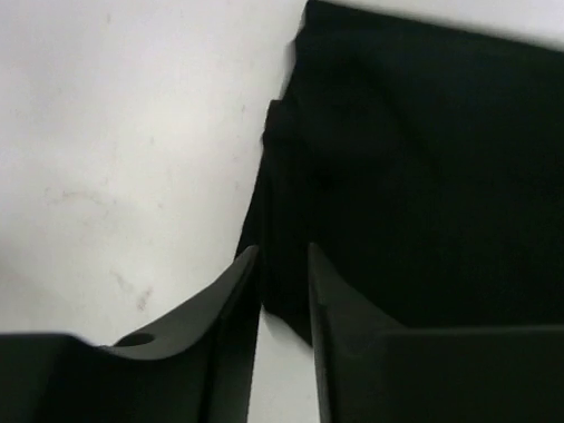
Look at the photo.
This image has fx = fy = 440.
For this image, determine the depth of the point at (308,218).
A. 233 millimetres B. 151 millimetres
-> A.
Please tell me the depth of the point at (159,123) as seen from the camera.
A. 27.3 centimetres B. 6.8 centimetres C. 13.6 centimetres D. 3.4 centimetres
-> A.
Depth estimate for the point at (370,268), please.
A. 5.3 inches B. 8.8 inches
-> B.
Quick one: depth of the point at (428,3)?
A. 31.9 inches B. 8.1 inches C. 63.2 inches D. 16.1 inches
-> B.
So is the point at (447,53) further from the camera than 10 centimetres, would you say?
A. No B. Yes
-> B.
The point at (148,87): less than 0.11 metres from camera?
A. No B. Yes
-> A.
